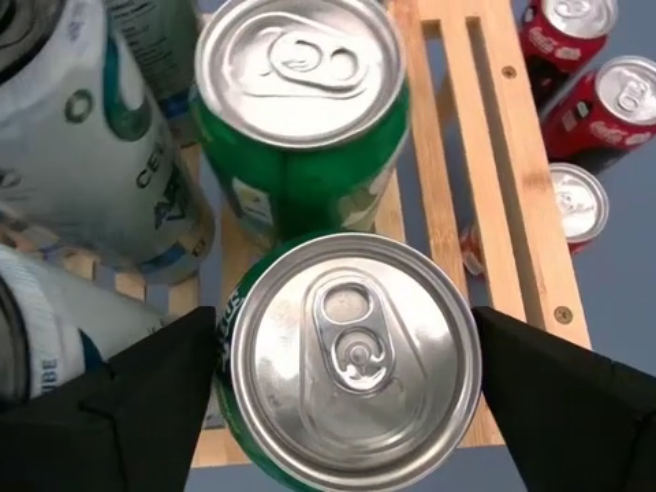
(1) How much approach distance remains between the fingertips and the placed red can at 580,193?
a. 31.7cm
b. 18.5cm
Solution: b
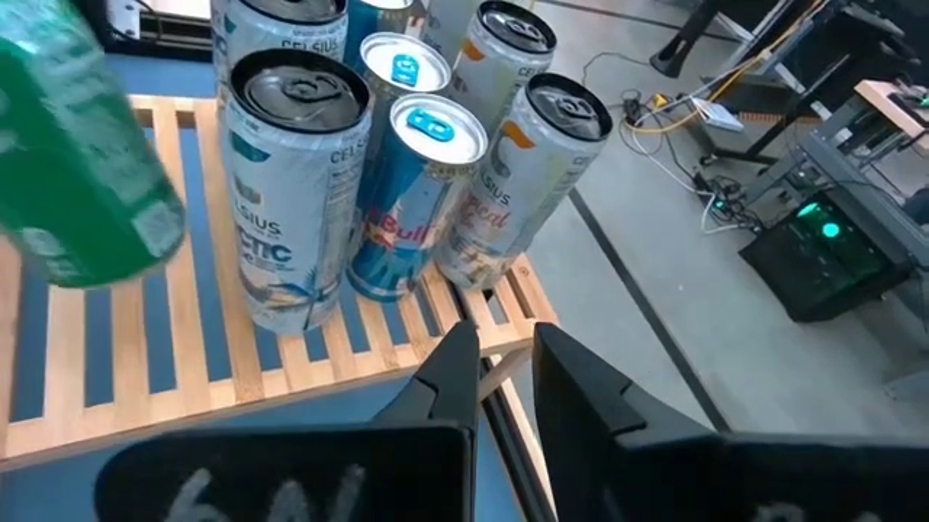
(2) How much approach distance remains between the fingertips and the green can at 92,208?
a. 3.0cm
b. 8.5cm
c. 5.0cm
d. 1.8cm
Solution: b
